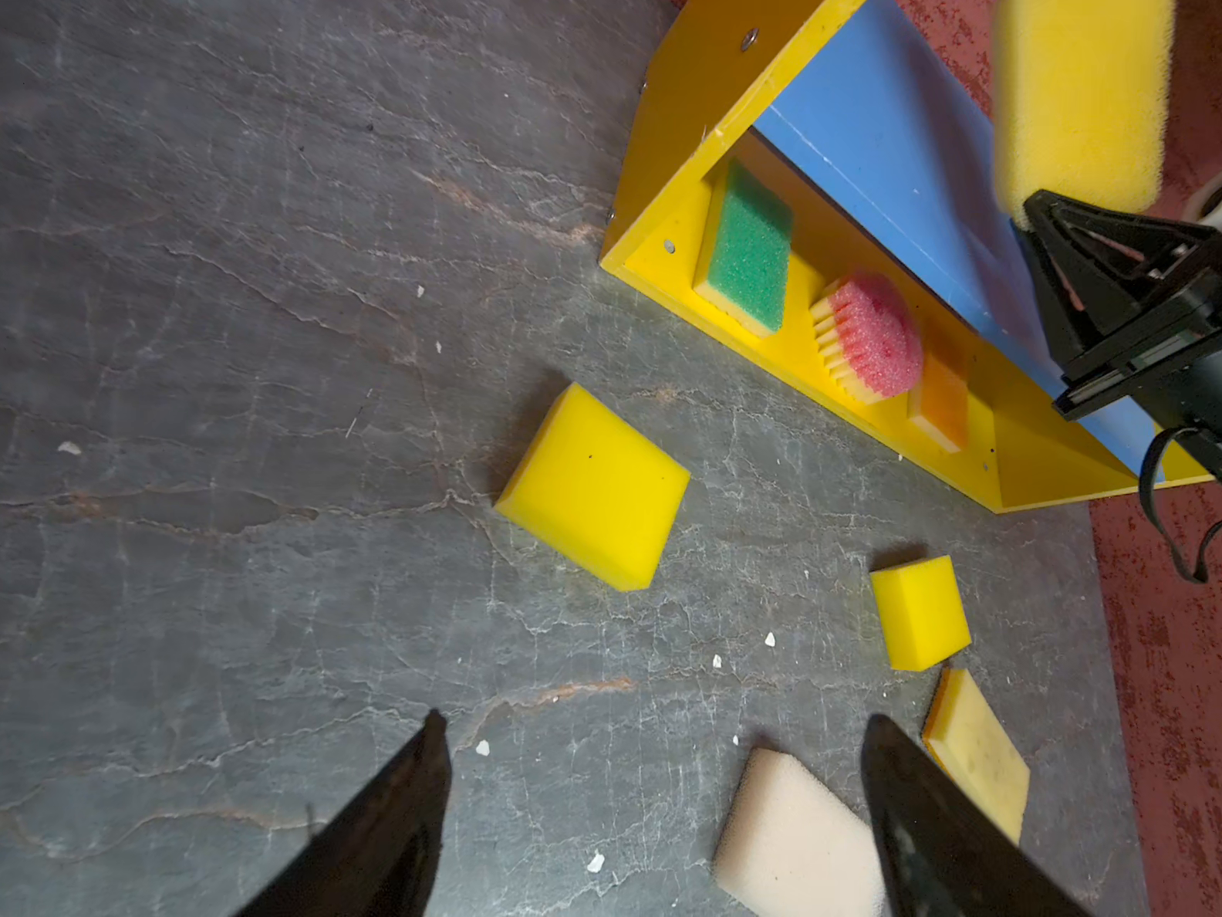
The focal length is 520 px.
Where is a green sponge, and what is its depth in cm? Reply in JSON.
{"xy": [747, 236], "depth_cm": 38.7}
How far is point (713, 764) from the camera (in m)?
0.303
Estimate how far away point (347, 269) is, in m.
0.253
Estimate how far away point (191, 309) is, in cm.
21.5
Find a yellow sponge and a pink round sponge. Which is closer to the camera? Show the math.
Yellow sponge: pixel (592, 494), depth ≈ 26.6 cm
Pink round sponge: pixel (870, 346), depth ≈ 41.5 cm
Depths: 26.6 < 41.5
Answer: yellow sponge
